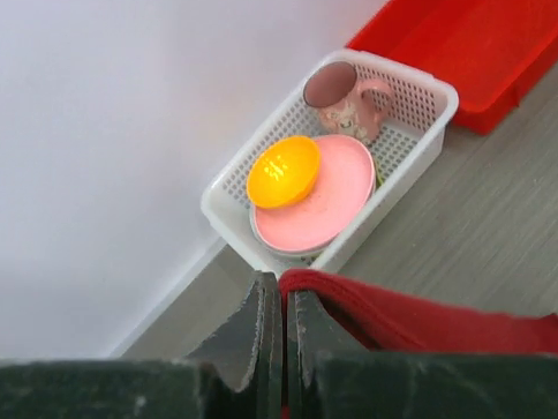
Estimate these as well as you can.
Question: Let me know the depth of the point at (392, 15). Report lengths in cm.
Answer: ~77.7 centimetres

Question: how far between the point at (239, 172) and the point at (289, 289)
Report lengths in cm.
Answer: ~62.8 centimetres

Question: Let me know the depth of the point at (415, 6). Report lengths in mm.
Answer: ~792 millimetres

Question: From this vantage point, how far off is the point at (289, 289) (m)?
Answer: ~0.122 metres

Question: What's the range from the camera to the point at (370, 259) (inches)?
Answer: ~25.2 inches

